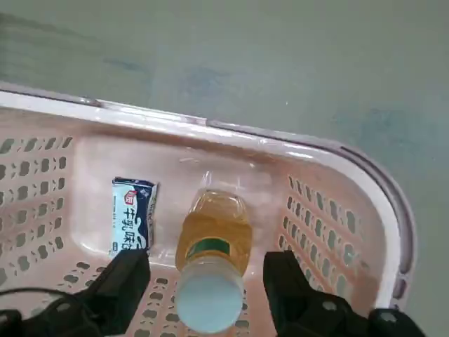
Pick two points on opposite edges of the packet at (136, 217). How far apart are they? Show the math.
True size ~ 4.2 cm
Endpoints: (113, 217), (153, 218)
Size in pixels = sqrt((153 - 113)**2 + (218 - 217)**2) = 40 px
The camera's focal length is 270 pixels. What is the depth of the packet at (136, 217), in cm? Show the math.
Depth = focal length * true size / size in pixels = 270 * 4.2 / 40 = 28.4 cm
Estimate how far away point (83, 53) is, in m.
0.286
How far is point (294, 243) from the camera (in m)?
0.260
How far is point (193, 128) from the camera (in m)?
0.135
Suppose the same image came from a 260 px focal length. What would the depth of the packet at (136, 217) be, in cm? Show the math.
Depth = focal length * true size / size in pixels = 260 * 4.2 / 40 = 27.3 cm
